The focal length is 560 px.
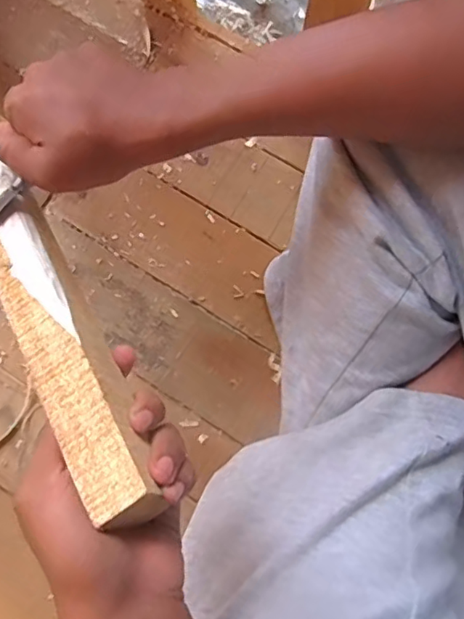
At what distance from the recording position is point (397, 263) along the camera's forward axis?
0.384 m

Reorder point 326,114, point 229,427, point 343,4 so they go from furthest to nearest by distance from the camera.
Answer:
1. point 229,427
2. point 343,4
3. point 326,114

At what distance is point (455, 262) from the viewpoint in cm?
38.7

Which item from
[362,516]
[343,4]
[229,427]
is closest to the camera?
[362,516]

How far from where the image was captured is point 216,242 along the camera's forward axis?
1.855 ft

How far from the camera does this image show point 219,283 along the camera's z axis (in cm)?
55.9

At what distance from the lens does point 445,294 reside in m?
0.393

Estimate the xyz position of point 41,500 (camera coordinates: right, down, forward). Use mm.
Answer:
(-91, 88, 275)

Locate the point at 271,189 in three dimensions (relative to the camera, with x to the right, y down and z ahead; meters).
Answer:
(0.040, -0.128, 0.574)

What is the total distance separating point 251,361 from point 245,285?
7.4cm

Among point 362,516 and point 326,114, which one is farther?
point 362,516

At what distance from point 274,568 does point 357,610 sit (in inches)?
2.22

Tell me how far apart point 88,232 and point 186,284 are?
0.114 metres

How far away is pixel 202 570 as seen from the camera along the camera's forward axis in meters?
0.415

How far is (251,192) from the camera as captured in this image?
0.574m

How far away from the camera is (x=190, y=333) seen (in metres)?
0.553

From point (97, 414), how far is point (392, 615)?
0.217m

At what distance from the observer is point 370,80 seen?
32.7 centimetres

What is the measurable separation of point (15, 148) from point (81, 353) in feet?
0.464

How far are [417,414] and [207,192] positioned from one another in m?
0.295

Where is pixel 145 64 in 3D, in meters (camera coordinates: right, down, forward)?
(-0.096, -0.272, 0.589)

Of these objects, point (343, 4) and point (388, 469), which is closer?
point (388, 469)
